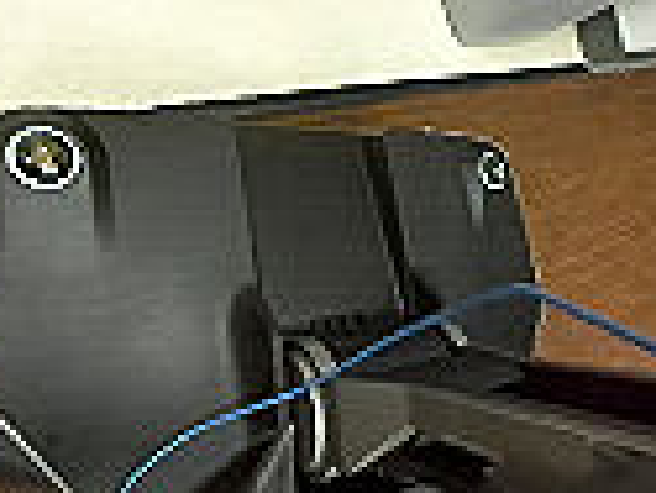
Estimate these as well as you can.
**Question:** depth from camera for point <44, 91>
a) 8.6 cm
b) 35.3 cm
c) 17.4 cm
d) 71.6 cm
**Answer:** d)

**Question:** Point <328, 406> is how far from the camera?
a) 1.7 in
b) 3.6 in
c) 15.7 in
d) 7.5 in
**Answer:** c)

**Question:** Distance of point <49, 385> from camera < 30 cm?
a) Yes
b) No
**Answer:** b)

